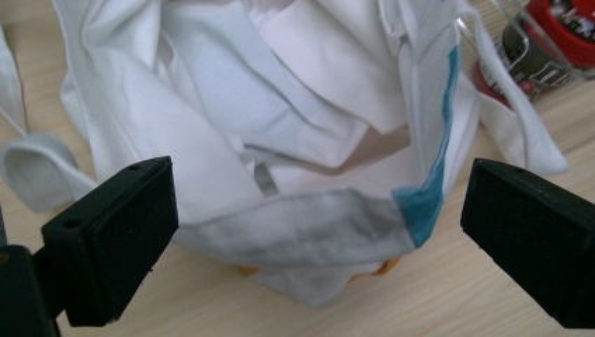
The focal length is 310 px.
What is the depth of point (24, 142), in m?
0.137
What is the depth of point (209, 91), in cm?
24.8
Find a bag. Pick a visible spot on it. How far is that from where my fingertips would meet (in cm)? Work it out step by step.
Where the fingertips would meet: pixel (323, 188), depth ≈ 11.4 cm
Bag: pixel (306, 101), depth ≈ 24.7 cm
Forward = object depth - fingertip depth = 24.7 - 11.4 = 13.3 cm
Right of the fingertips ≈ -0.2 cm
Down from the fingertips ≈ -6.2 cm
Distance = √(forward² + right² + down²) = √(13.3² + (-0.2)² + (-6.2)²) = 14.7 cm
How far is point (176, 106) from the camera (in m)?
0.181
